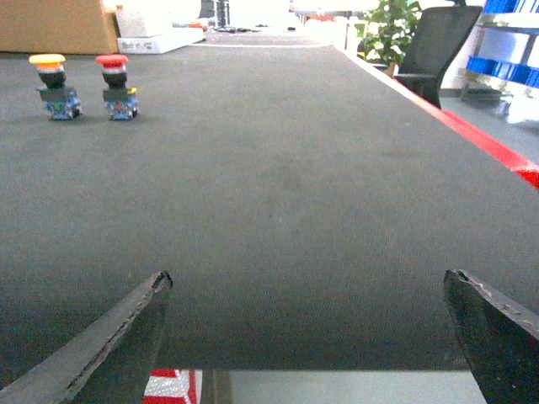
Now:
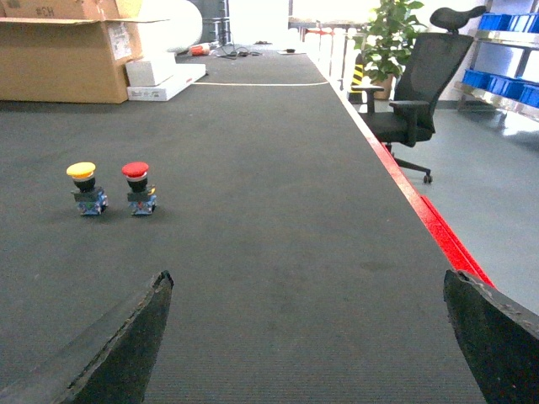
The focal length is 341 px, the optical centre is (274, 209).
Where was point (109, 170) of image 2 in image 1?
[88, 92]
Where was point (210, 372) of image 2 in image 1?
[189, 237]
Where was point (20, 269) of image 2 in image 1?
out of view
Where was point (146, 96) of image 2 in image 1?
[137, 48]
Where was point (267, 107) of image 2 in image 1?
[267, 58]
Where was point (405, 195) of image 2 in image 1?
[424, 109]
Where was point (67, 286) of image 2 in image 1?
[18, 168]
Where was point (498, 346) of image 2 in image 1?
on the gripper
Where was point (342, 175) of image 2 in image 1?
[351, 98]
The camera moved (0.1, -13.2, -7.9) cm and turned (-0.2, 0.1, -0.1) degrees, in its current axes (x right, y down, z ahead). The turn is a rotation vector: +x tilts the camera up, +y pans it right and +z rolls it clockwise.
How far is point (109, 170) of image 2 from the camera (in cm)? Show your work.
Same point in image 1: (88, 92)
Lens distortion: small
With the camera's turn undone = (88, 92) rotated by (0.2, -0.1, 0.1) degrees = (87, 90)
Shift in y = 90 - 170 = -80 px
Pixels from centre = 90 - 209 = -119 px
Depth = (focal length * move down - pixels from centre * move ahead) / shift = (341 * (-13.2) - (-119) * (-7.9)) / (-80) = (-4501.2 - 940.1) / (-80) = -5441.3 / (-80) = 68.0 cm
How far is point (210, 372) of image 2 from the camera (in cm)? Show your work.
Same point in image 1: (189, 237)
Lens distortion: small
With the camera's turn undone = (189, 237) rotated by (0.2, -0.1, 0.1) degrees = (188, 236)
Shift in y = 236 - 372 = -136 px
Pixels from centre = 236 - 209 = 27 px
Depth = (focal length * move down - pixels from centre * move ahead) / shift = (341 * (-13.2) - 27 * (-7.9)) / (-136) = (-4501.2 - (-213.3)) / (-136) = -4287.9 / (-136) = 31.5 cm
